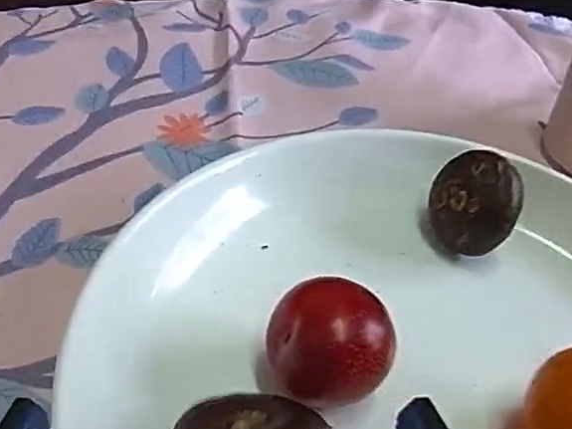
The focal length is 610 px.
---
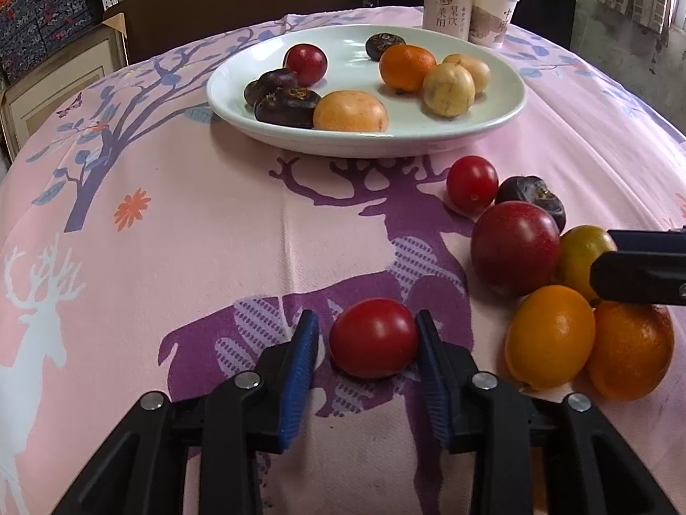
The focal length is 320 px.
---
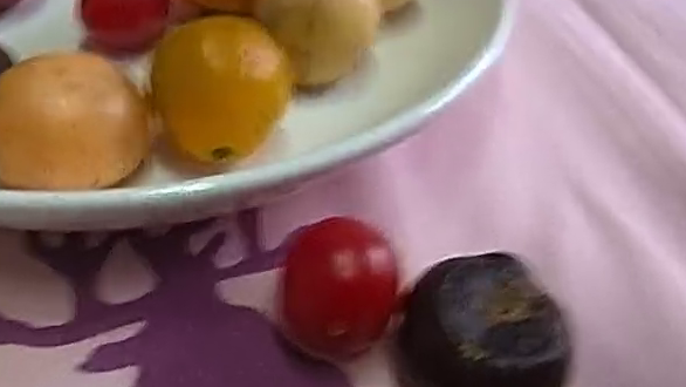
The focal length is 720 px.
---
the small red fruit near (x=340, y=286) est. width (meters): 0.03
